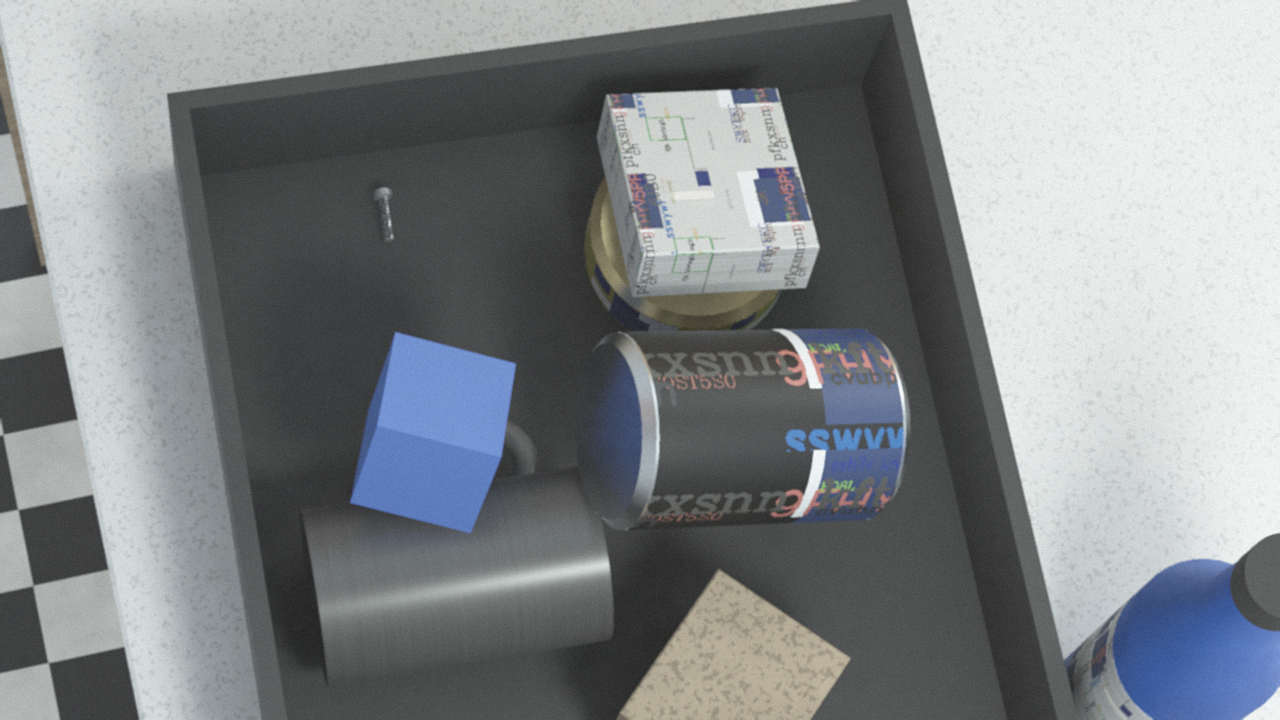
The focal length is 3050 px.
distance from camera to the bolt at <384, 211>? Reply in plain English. The z-distance from the camera to the bolt at <384, 211> is 1.26 m.
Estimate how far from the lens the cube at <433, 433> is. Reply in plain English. The picture puts the cube at <433, 433> at a depth of 1.12 m.
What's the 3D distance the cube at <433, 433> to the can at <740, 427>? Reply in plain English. The distance of the cube at <433, 433> from the can at <740, 427> is about 0.11 m.
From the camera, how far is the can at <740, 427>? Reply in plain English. The can at <740, 427> sits 1.12 m from the camera.
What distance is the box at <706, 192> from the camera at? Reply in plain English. From the look of it, the box at <706, 192> is 1.20 m from the camera.
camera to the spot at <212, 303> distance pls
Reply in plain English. From the look of it, the spot at <212, 303> is 1.17 m from the camera.
